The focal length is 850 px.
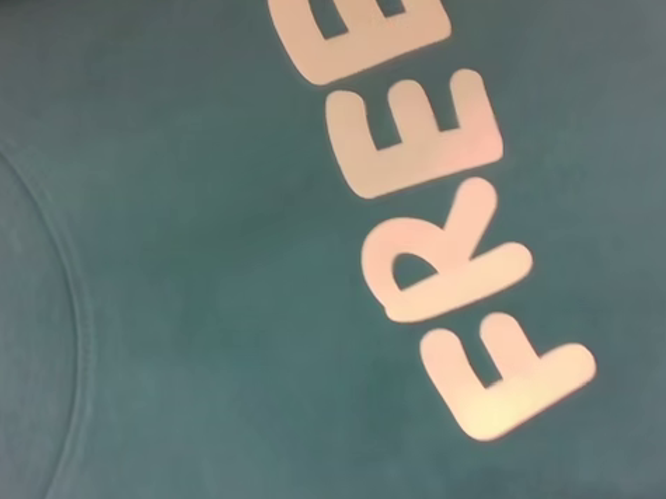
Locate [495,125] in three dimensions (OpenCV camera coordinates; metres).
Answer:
(0.052, -0.040, 0.276)

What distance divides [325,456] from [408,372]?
0.035m

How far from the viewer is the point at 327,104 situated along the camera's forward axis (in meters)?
0.267

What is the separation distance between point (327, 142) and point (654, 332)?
11.7cm

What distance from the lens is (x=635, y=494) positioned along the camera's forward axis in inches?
9.66

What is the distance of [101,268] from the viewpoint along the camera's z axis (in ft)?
0.781

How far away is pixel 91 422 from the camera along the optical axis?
0.735 feet

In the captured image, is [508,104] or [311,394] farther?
[508,104]

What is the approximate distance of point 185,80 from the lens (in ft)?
0.857

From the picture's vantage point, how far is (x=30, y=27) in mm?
257

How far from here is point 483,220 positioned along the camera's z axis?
0.265 metres

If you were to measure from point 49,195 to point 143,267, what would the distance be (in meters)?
0.033

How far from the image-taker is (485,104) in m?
0.277

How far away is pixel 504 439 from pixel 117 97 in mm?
152

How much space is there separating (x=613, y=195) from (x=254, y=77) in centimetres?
12.0

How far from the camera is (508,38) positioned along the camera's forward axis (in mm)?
286

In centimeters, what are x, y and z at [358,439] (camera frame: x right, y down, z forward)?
(0.7, 5.3, 23.5)

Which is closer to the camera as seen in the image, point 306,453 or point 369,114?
point 306,453

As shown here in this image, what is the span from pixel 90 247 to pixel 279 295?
0.055 meters

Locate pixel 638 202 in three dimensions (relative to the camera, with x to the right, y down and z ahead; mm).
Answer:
(98, -15, 277)
